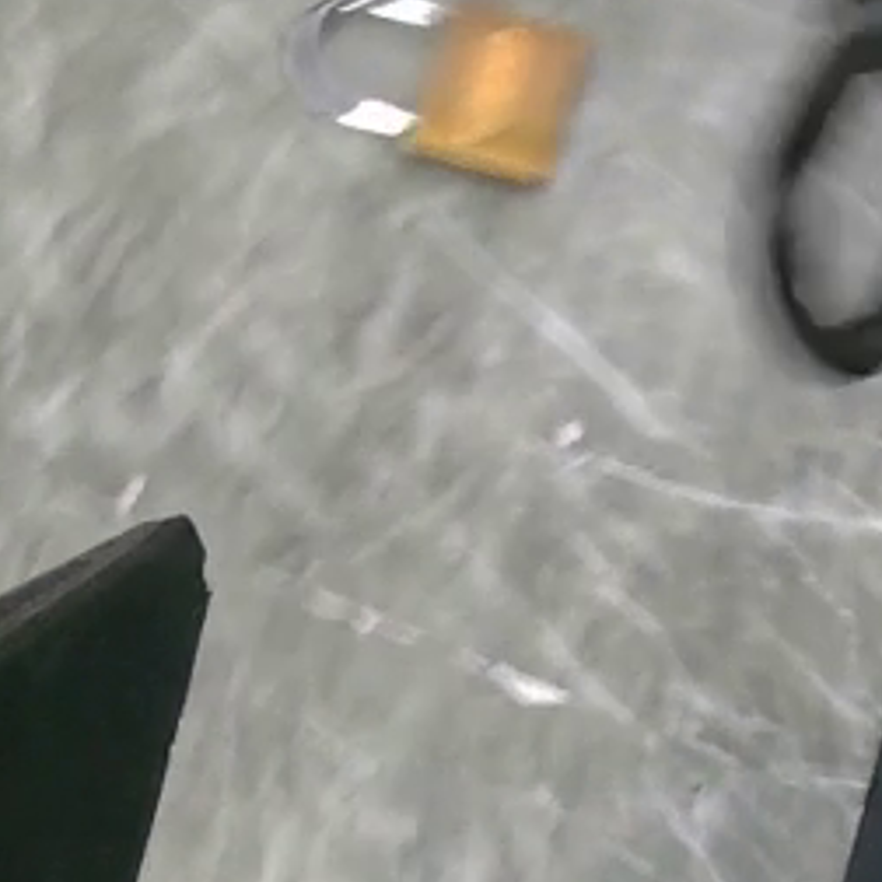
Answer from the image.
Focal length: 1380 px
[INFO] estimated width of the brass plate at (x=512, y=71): 49 millimeters
